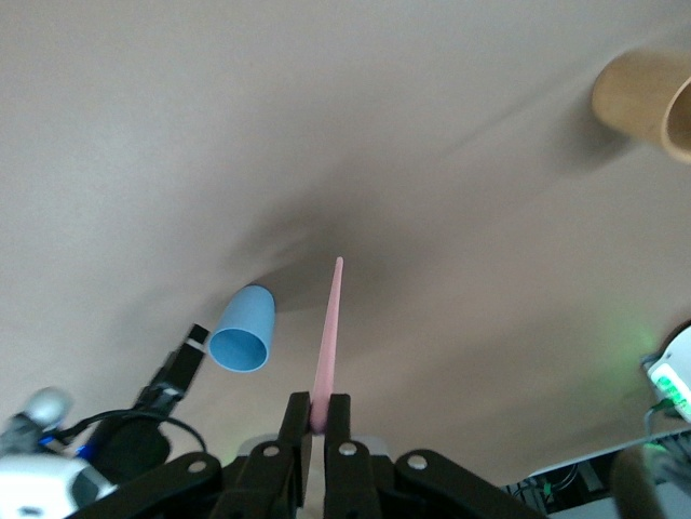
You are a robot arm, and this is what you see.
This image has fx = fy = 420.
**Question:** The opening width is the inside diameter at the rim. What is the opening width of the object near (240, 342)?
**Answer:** around 6.8 centimetres

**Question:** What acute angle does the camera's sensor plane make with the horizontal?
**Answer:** around 31 degrees

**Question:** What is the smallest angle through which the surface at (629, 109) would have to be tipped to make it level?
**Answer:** around 90 degrees

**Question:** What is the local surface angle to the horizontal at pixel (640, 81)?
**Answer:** around 89 degrees

